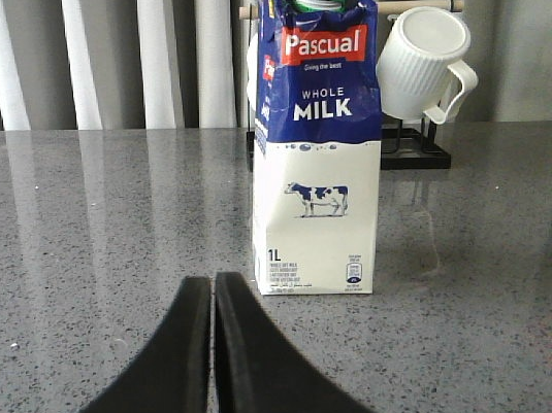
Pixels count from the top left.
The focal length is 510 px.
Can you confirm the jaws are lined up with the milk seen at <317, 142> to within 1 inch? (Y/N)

N

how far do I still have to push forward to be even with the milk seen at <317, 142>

7.2 inches in the pointing direction.

